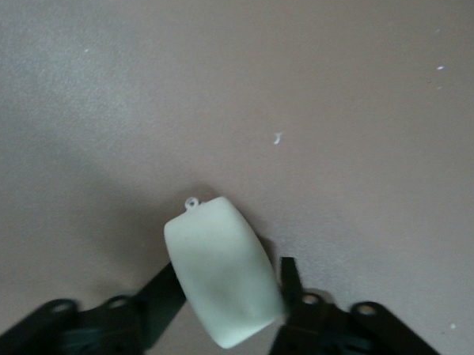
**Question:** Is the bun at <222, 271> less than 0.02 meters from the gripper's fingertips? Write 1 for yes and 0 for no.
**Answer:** 0

